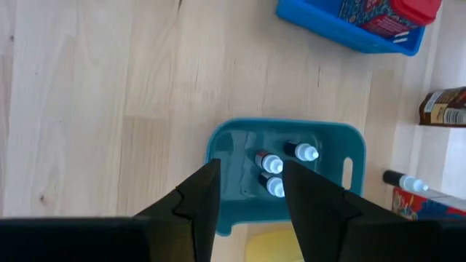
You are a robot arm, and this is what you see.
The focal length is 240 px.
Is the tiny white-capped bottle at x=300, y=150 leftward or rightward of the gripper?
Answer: right
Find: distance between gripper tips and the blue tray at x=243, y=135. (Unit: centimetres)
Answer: around 14.9 cm
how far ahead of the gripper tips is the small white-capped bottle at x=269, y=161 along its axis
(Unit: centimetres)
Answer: around 11.0 cm
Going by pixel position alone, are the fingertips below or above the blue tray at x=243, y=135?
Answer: below
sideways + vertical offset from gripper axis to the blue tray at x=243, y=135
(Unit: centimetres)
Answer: 0.1 cm to the right / 4.1 cm down
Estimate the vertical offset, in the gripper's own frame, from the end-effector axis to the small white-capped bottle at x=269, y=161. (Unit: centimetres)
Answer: 5.4 cm down
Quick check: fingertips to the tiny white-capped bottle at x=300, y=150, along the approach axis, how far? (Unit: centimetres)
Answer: around 12.1 cm
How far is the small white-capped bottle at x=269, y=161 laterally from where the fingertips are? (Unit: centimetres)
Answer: 2.6 cm to the right
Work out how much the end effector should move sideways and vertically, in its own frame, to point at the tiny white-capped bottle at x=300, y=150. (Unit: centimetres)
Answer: 5.8 cm to the right / 4.7 cm down
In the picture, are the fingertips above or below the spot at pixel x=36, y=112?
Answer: below
